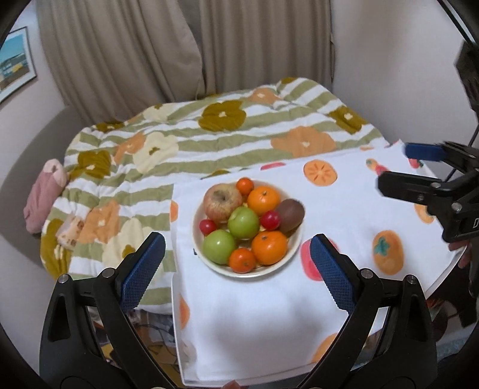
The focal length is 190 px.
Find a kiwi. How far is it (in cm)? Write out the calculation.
Pixel: (290, 209)
Opposite edges: (281, 201), (296, 227)
Size in pixels = √((296 - 281)² + (227 - 201)²) = 30 px
Real size ≈ 4.9 cm
Distance from the camera = focal length · real size / size in pixels = 190 · 4.9 / 30 = 31.0 cm
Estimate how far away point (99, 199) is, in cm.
69.3
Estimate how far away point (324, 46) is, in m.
1.006
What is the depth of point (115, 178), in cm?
75.4
